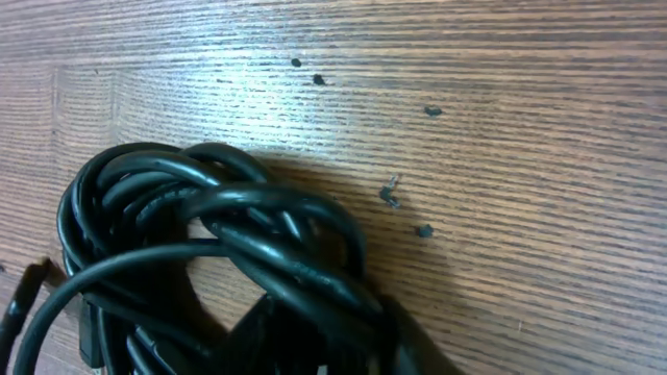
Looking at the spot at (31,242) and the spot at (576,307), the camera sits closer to the spot at (576,307).
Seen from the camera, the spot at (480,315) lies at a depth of 9.2 cm.
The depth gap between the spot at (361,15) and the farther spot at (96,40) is 3.7 cm.
